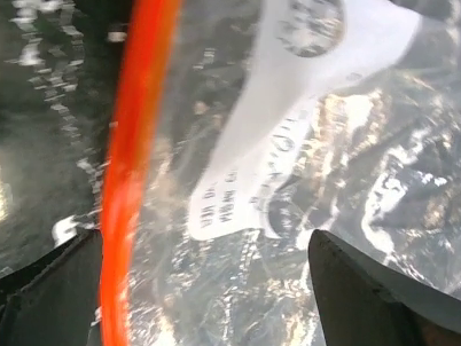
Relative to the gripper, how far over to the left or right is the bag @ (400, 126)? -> 10.2 cm right
